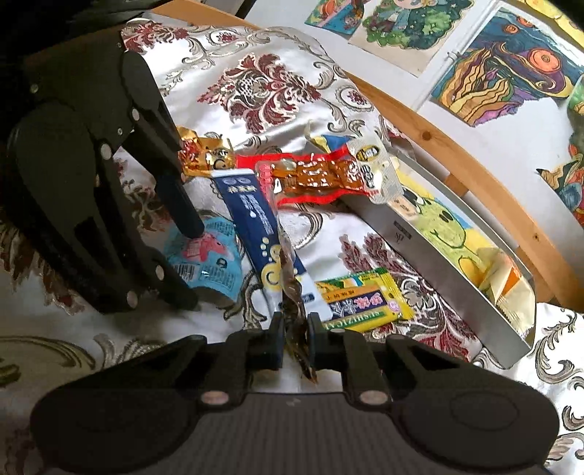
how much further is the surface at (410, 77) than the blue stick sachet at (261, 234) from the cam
The gap is 30.1 centimeters.
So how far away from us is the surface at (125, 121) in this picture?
10.3 centimeters, roughly.
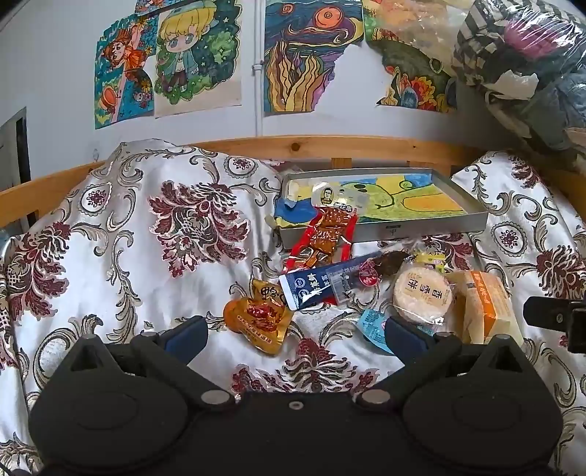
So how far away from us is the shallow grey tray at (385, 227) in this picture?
39.2 centimeters, roughly.
